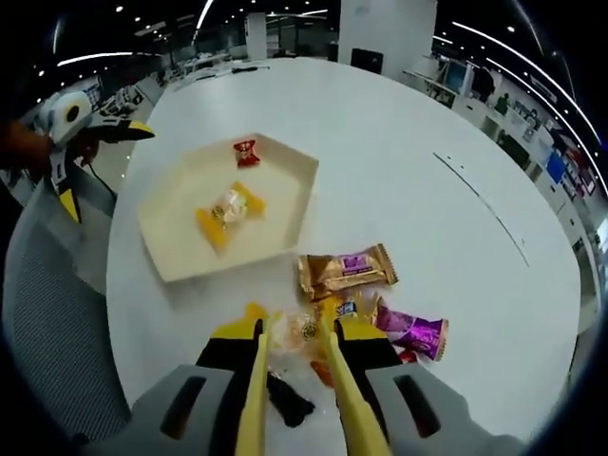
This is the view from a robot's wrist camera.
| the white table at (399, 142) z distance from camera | 32.4 centimetres |
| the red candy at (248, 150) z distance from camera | 25.2 centimetres |
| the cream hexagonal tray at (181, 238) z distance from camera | 19.0 centimetres |
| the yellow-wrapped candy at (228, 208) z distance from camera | 18.7 centimetres |
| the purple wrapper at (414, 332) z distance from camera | 12.7 centimetres |
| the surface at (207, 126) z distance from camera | 35.8 centimetres |
